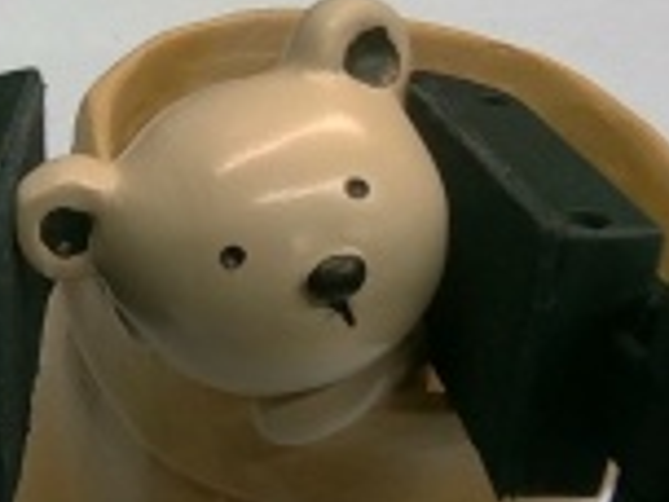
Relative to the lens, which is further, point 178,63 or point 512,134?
point 178,63

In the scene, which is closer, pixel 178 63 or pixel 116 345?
pixel 116 345

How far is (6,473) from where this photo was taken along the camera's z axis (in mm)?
80

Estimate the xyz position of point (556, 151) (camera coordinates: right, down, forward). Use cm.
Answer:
(2.0, -0.9, 9.2)

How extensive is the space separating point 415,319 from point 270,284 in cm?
1.7

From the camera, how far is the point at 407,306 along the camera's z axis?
8.6 centimetres

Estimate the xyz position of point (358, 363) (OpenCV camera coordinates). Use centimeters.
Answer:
(0.2, 1.0, 8.5)

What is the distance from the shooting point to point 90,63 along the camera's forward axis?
0.791 feet

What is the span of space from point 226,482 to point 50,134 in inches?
5.79

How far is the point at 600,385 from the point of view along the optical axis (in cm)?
8.5

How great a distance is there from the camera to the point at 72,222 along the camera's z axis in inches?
3.26

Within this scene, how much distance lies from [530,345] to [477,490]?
0.02 meters

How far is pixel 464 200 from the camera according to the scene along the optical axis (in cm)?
9.0

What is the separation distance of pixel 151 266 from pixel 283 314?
1.1 cm

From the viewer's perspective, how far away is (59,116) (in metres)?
0.22

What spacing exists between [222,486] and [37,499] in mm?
40

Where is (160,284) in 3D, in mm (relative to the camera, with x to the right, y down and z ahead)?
(-14, 3, 78)

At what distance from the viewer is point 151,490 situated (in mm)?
97

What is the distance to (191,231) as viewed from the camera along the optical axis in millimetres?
77
